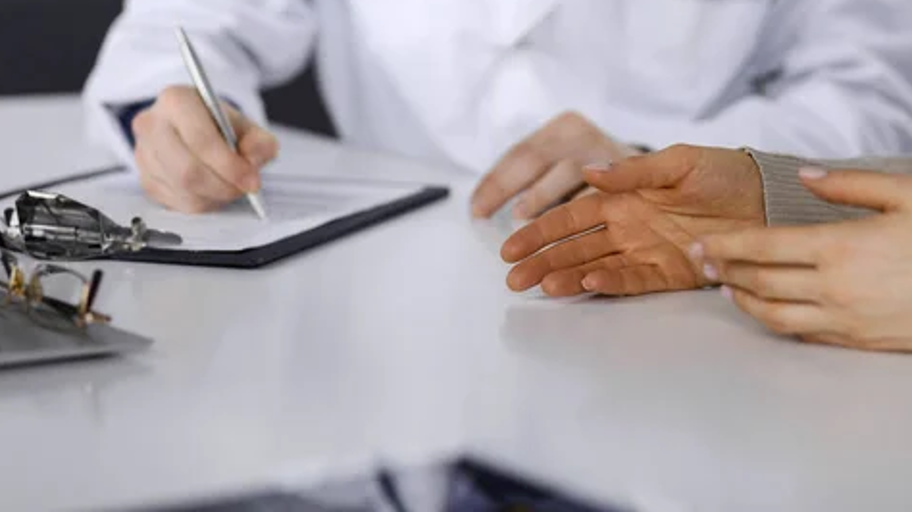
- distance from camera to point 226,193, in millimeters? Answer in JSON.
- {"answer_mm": 1634}
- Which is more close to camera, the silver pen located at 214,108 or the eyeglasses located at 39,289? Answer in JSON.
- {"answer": "eyeglasses"}
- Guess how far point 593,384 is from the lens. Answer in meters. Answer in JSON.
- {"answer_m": 1.266}
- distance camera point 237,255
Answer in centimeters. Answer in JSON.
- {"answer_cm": 148.6}
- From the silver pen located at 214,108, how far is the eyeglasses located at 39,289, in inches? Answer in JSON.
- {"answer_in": 14.7}
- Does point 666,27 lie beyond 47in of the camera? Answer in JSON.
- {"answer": true}
